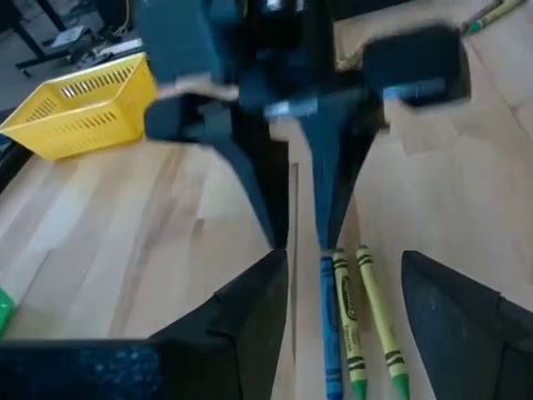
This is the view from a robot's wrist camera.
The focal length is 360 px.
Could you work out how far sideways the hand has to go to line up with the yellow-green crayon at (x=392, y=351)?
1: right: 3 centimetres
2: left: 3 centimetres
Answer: 1
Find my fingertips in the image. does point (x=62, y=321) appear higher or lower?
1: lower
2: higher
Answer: 1
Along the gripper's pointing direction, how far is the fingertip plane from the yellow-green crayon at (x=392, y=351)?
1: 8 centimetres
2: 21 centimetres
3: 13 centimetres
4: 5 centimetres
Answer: 4
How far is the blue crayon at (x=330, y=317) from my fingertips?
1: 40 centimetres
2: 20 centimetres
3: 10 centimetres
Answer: 3
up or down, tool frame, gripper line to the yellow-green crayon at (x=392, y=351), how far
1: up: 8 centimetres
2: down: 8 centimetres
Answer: 2
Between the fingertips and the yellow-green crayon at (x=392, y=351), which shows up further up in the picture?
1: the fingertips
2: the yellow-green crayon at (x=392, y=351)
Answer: 1
